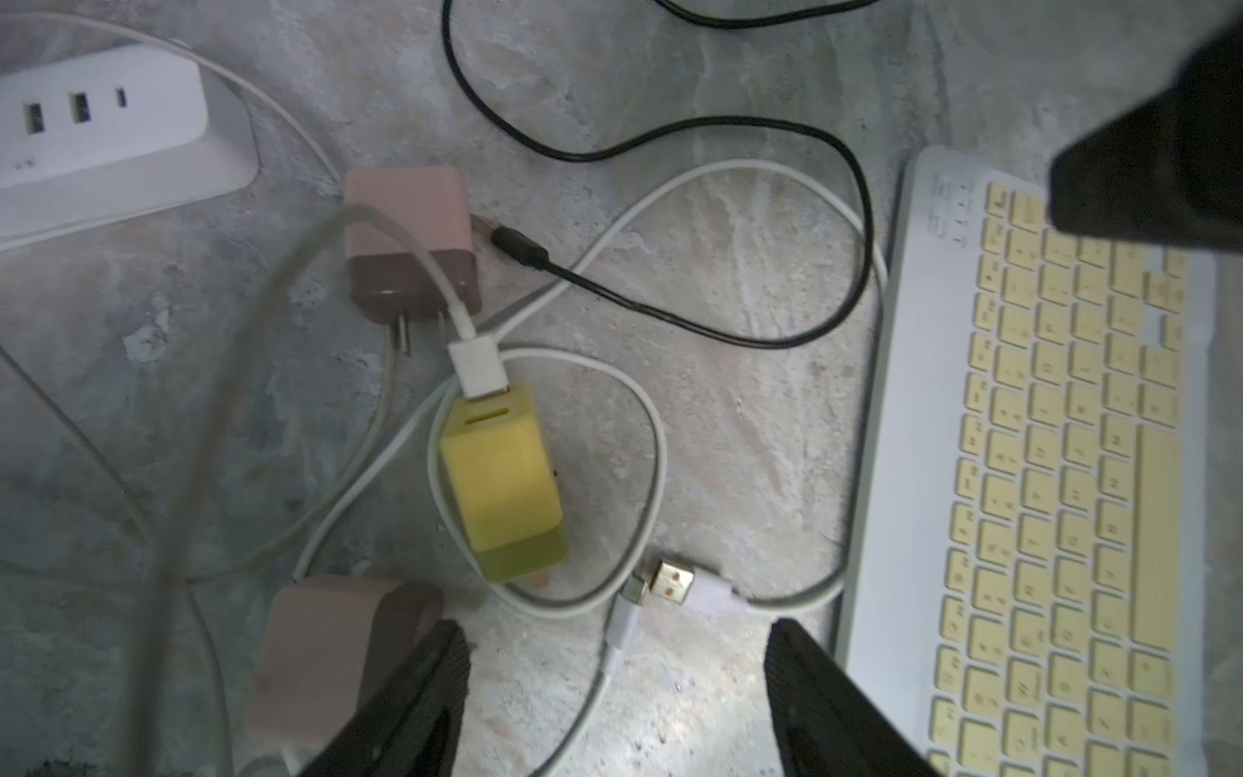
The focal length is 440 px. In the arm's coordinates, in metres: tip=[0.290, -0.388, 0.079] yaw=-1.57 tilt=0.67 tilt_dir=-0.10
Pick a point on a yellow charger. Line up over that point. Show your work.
Yellow charger: at (501, 484)
Where the gripper would land: (599, 579)
Offset right in the image ≈ -0.031 m
Offset up in the image ≈ 0.032 m
Image right, in the arm's axes = (cos(yaw), sin(yaw)) = (cos(-1.57), sin(-1.57)) = (0.001, -1.000)
Image up, in the arm's axes = (-sin(yaw), cos(yaw)) = (1.000, 0.001)
Move = offset right × image right + offset up × image up = -0.031 × (0.001, -1.000) + 0.032 × (1.000, 0.001) = (0.032, 0.031) m
Goal = tip + move = (0.290, -0.388) + (0.032, 0.031) = (0.322, -0.357) m
Length of the move = √(0.032² + 0.031²) = 0.045 m
Lined up already (within 0.02 m)? 0.045 ≥ 0.02, so no
